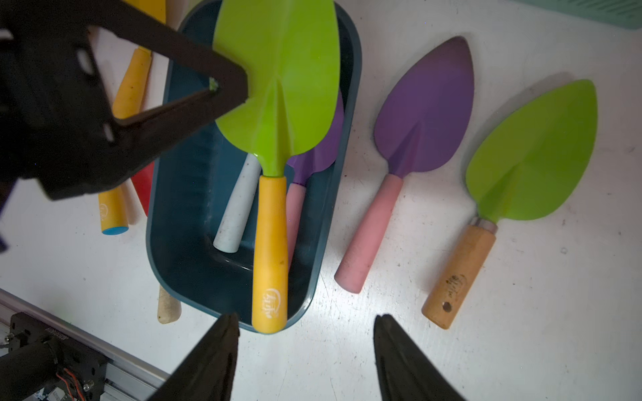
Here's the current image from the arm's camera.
Moving straight at a fixed speed, which of the pink-handled shovel located at x=424, y=111 or the green yellow-handled shovel located at x=278, y=87 would take the camera more seconds to touch?
Answer: the pink-handled shovel
Judging by the camera image, is 'the gripper is not to the right of the pink-handled shovel located at x=424, y=111' false or true?
Answer: true
Sorting detections by x descending, would the wooden-handled shovel located at x=532, y=155 come before or after an object sitting exactly at the image centre?
Answer: before
If the wooden-handled shovel located at x=532, y=155 slides right in the image, does the sideways gap between it and the green yellow-handled shovel located at x=278, y=87 get smaller?
Answer: no
